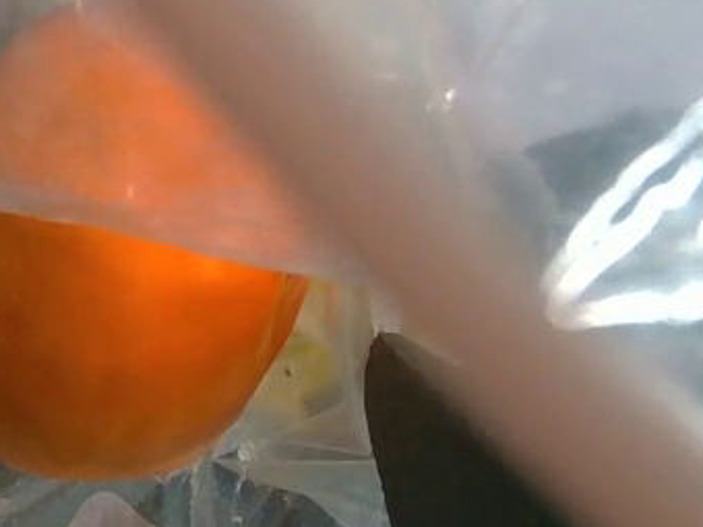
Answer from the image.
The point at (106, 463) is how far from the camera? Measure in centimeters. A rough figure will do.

12

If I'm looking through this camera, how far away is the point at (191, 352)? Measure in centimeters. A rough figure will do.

12

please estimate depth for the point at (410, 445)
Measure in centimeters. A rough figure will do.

13

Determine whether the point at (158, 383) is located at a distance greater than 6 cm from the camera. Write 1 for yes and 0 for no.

1

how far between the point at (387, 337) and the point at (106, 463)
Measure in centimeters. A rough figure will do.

5

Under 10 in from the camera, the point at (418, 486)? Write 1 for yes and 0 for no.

1

